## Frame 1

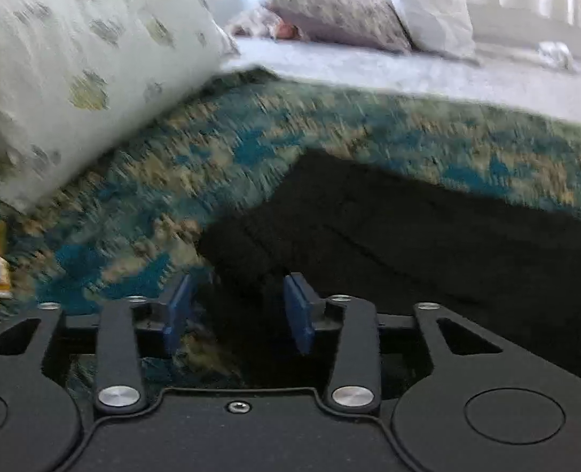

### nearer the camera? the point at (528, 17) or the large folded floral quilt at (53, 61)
I'd say the large folded floral quilt at (53, 61).

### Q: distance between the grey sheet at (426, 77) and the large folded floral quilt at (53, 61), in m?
Somewhere around 0.610 m.

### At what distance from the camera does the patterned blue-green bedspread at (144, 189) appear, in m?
About 0.306 m.

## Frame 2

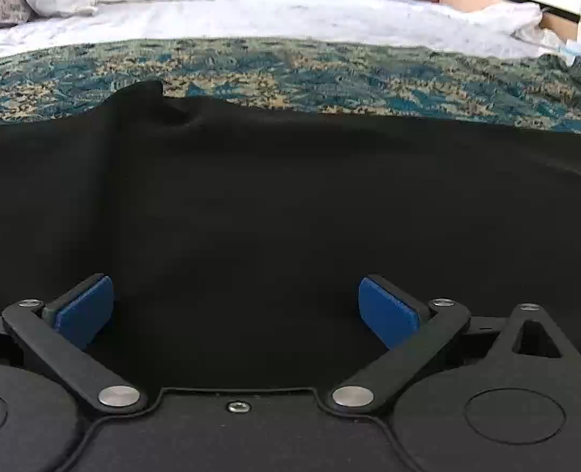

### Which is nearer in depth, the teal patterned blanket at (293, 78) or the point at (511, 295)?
That would be the point at (511, 295).

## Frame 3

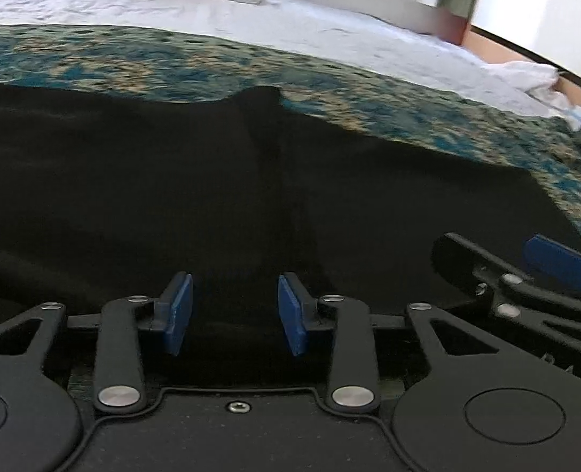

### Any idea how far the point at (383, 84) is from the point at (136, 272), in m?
Straight line: 0.540 m.

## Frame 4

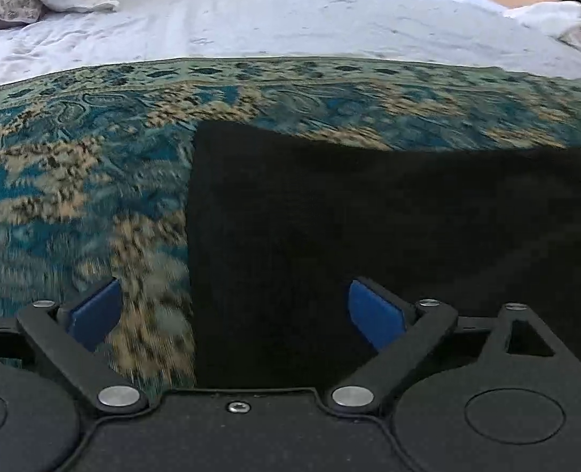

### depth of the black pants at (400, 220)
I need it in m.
About 0.223 m from the camera.

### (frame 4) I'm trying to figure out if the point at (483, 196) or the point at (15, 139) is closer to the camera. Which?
The point at (483, 196), I think.

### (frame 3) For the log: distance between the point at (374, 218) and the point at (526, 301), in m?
Just about 0.138 m.

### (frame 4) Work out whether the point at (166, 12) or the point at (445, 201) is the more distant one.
Looks like the point at (166, 12).

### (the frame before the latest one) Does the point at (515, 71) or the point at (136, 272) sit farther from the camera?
The point at (515, 71) lies farther out.

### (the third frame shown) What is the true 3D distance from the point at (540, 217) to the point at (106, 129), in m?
Estimated: 0.385 m.

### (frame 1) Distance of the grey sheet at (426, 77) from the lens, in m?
The grey sheet at (426, 77) sits about 0.659 m away.

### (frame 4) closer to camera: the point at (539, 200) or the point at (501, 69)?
The point at (539, 200) sits closer.

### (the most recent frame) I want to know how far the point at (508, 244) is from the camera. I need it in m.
That's 0.214 m.

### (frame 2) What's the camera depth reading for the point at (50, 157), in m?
Close to 0.205 m.

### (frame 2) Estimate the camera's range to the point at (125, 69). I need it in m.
Its depth is about 0.374 m.

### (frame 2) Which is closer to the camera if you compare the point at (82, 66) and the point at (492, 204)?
Going with the point at (492, 204).

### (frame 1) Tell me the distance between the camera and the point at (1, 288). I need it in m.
It's 0.192 m away.

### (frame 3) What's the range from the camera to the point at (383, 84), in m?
0.590 m, roughly.

